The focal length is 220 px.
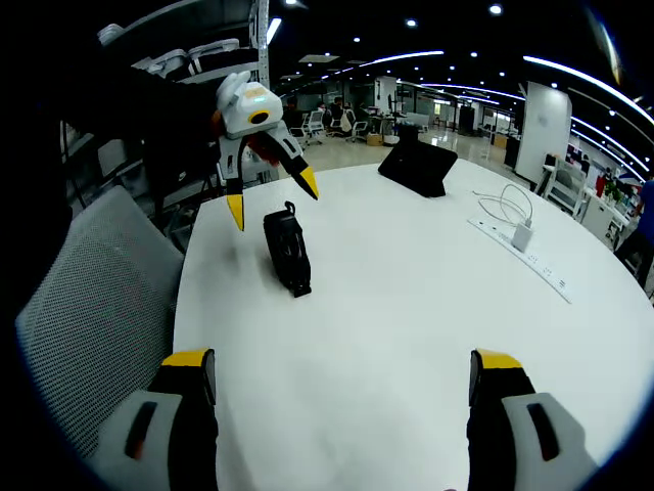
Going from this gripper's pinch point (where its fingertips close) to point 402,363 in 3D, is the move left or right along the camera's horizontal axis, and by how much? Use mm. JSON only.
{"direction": "right", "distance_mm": 65}

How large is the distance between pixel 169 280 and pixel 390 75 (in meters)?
7.461

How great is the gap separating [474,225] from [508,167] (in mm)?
5932

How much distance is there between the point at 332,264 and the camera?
323 mm

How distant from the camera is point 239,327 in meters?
0.236

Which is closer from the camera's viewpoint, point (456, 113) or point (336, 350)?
point (336, 350)

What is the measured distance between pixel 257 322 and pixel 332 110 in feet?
19.738

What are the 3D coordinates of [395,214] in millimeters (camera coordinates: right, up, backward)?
(127, 78, -440)

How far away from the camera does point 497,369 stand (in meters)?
0.068

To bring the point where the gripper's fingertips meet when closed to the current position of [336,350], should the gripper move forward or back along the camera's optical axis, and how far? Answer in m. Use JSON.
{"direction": "forward", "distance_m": 0.089}

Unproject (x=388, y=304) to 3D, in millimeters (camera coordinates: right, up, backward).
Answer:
(66, -66, -260)

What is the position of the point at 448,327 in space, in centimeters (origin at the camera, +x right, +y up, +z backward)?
(13.4, -9.2, -22.4)

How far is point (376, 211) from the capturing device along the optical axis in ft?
1.486

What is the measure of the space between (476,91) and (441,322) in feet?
24.801

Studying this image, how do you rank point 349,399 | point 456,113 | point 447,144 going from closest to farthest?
point 349,399, point 447,144, point 456,113

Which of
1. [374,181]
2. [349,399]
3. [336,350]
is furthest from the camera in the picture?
[374,181]

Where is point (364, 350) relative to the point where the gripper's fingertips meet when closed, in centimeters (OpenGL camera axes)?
(2.6, -4.3, -8.7)

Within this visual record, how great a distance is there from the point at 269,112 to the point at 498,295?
396mm

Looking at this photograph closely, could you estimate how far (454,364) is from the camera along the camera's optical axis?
0.609 feet

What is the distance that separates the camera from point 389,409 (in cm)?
15.8

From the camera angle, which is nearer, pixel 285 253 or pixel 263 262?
pixel 285 253

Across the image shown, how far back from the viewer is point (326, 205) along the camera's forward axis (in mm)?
482

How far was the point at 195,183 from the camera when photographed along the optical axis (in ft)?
3.093

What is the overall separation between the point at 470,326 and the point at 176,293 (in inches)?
17.99

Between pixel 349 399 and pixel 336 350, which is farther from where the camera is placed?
pixel 336 350

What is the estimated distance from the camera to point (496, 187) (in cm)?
61.0

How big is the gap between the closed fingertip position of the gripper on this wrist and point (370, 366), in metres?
0.095
